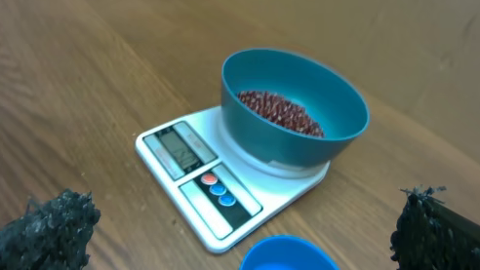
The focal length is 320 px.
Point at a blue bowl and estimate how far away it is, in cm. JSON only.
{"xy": [260, 69], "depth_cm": 41.3}
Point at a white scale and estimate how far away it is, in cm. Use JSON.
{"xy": [229, 191], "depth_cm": 31.3}
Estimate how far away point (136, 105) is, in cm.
40.5
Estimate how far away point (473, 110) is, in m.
0.531
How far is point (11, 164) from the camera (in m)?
0.290
